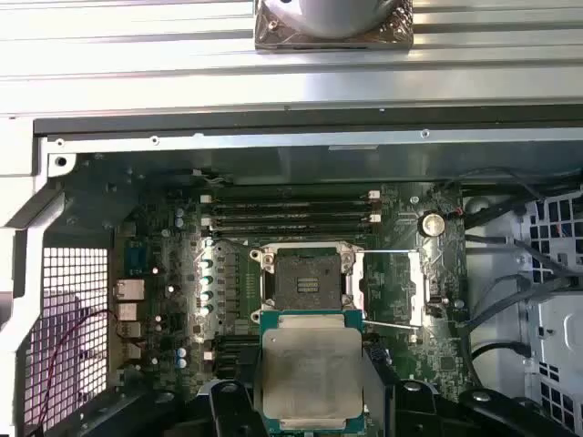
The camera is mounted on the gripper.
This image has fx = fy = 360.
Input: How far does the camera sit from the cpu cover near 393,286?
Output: 32.3 centimetres
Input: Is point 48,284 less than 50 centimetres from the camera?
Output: Yes
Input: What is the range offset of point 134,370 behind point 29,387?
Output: 10.9 centimetres
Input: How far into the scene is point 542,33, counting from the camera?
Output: 19.2 centimetres
